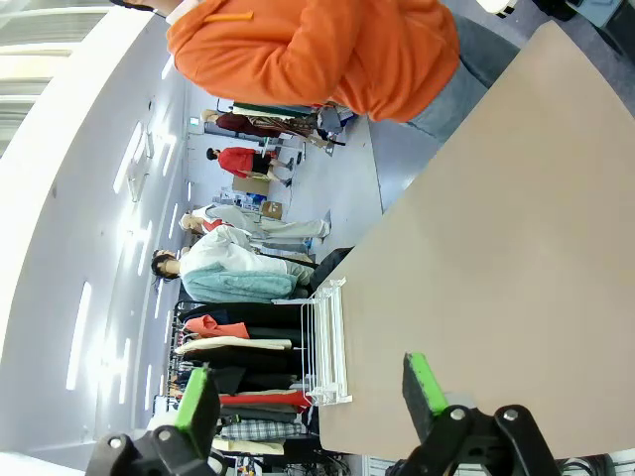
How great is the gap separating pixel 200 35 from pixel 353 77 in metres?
0.323

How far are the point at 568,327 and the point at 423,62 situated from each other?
57.7 cm

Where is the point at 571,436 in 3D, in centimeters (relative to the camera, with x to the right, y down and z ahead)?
(36.4, 26.3, 36.3)

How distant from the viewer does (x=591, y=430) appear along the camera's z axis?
0.329 m

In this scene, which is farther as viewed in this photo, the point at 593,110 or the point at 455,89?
the point at 455,89

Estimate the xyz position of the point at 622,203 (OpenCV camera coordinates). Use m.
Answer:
(0.404, -0.059, 0.343)

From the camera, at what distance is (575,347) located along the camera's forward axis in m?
0.404

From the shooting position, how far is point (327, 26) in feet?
1.826

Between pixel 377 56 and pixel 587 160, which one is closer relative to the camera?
pixel 587 160

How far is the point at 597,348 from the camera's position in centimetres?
36.0

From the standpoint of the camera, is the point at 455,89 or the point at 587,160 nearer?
the point at 587,160

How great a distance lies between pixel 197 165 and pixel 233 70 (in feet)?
18.033

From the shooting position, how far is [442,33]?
2.186ft

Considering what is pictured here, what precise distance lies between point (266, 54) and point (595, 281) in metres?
0.664

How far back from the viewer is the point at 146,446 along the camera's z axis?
0.100 metres

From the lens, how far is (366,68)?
0.672 metres

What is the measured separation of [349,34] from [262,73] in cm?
17.8

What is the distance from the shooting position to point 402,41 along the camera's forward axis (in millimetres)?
639

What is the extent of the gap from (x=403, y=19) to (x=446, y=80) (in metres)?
0.167

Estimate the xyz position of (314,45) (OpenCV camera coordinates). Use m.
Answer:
(0.003, -0.362, 0.574)

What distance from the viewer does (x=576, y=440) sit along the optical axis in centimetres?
34.9
